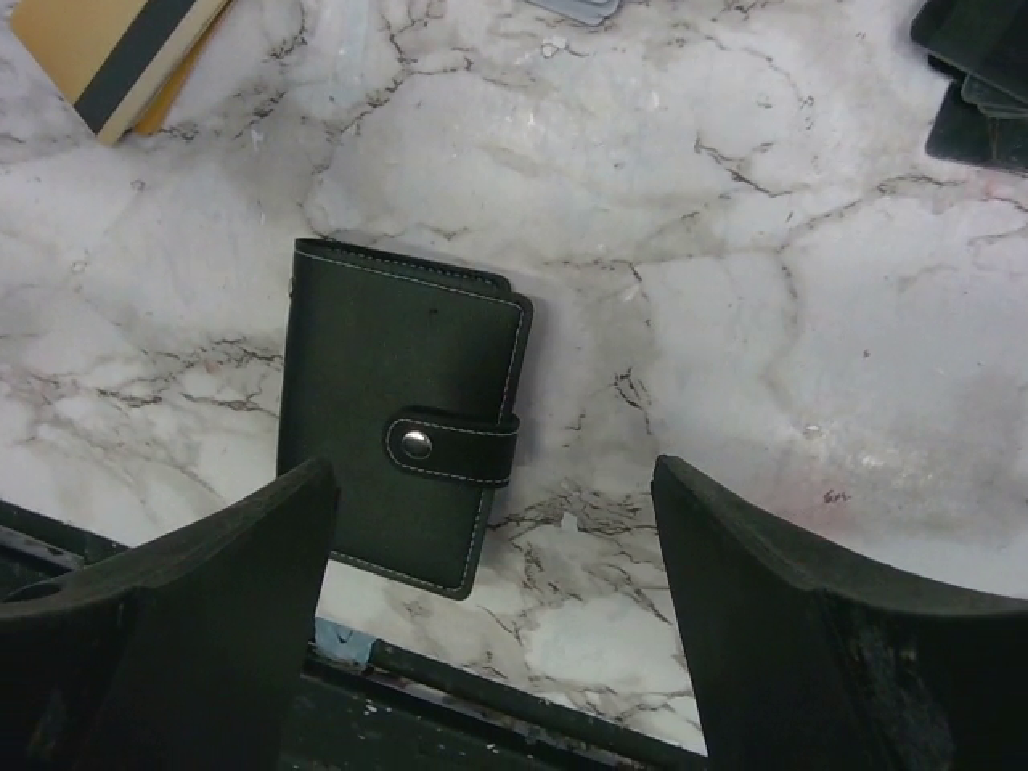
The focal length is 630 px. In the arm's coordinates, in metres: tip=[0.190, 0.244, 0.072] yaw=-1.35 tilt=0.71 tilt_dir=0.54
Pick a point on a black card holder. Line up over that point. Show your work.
Black card holder: at (405, 346)
Where the gripper would land: (547, 412)
Error right in the image ≈ -0.041 m
Error up in the image ≈ 0.024 m
Image right, in the arm's axes = (cos(yaw), sin(yaw)) = (cos(-1.35), sin(-1.35)) = (0.219, -0.976)
Image up, in the arm's axes = (-sin(yaw), cos(yaw)) = (0.976, 0.219)
Move = error right · image right + error up · image up = -0.041 · (0.219, -0.976) + 0.024 · (0.976, 0.219) = (0.014, 0.045) m
Target = tip + move = (0.190, 0.244) + (0.014, 0.045) = (0.204, 0.289) m
Distance to move = √(0.014² + 0.045²) = 0.047 m
Lined up already (within 0.02 m)? 0.047 ≥ 0.02, so no
